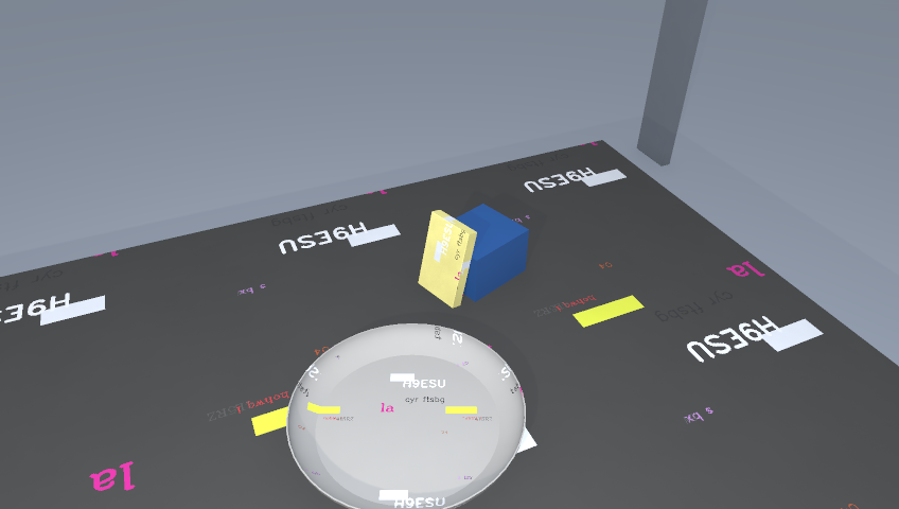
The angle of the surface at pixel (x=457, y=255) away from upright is 14 deg.
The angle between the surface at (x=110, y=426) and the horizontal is 0 deg.
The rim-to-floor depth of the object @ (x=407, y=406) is 2.0 cm.
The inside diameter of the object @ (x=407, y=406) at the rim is 18.1 cm.
